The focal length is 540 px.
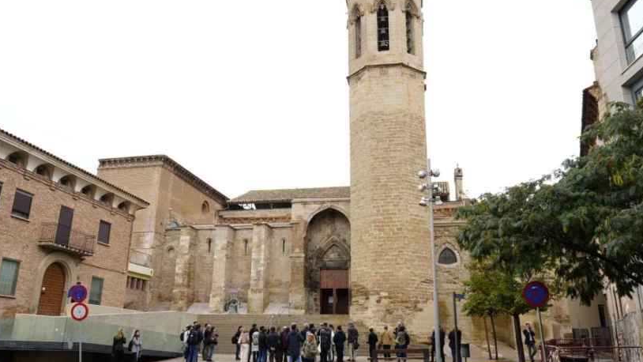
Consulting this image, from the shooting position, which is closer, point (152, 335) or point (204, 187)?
point (152, 335)

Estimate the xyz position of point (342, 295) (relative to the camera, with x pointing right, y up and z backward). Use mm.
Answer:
(1327, -7209, -34103)

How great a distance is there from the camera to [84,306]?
43.2 ft

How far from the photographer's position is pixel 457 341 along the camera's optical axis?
46.4 ft

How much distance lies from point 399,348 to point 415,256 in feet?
29.8

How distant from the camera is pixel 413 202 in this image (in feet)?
93.7

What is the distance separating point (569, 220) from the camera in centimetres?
892

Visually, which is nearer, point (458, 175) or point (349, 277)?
point (349, 277)

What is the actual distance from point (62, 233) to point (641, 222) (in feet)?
68.0

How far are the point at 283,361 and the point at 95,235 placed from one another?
34.4 ft

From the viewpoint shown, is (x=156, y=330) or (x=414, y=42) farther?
(x=414, y=42)

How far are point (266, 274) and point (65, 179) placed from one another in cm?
1453

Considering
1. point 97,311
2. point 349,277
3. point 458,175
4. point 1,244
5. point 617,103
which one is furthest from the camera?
point 458,175

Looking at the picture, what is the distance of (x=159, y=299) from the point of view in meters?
34.9

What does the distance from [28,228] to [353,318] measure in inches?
620

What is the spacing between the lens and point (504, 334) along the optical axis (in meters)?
28.6

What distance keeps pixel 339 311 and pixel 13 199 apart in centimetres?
2034

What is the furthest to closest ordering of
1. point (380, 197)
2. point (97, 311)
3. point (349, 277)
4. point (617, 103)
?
point (349, 277), point (380, 197), point (97, 311), point (617, 103)

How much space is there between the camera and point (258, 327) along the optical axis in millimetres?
27627

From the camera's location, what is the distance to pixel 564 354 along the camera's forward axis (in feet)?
51.5

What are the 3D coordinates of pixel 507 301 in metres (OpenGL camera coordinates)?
(6.59, -4.26, -19.12)

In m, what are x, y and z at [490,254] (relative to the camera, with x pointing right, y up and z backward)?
(3.45, -1.51, -11.00)

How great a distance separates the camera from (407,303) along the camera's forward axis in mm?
26956
